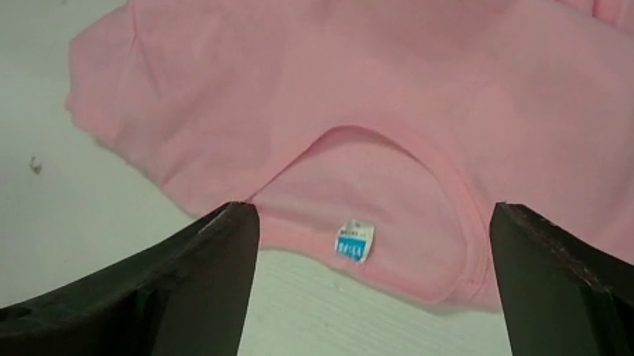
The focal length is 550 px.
Taken left-right from the claw, the small white label is located 1.1 centimeters to the left.
Along the tool axis, the small white label sits beyond the tool tip by 11.3 centimeters.
